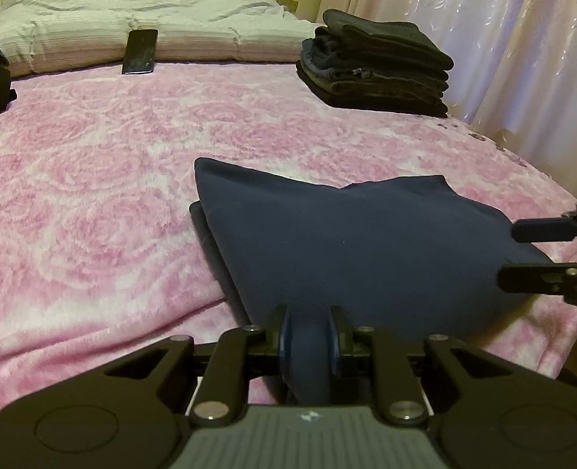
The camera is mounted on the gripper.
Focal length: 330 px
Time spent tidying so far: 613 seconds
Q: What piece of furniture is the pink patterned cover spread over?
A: Bed
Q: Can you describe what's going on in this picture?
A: Black gripper fingers are at a dark navy piece of cloth lying on a bed with a pink patterned cover. Behind it are a neat pile of dark folded clothes, a flat black phone-like object and a long cream pillow. A pale curtain hangs on the right.
Q: What's the z-distance of point (274, 104) from the camera?
A: 586 millimeters
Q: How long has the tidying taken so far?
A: The tidying has taken 613 seconds so far.
Q: If I drew a straight line from the phone @ (140, 51) to the pink blanket @ (93, 200), how long would it be?
A: 581 millimeters
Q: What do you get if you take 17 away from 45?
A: Taking 17 away from 45 leaves 28.
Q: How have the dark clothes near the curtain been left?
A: Folded in a stack
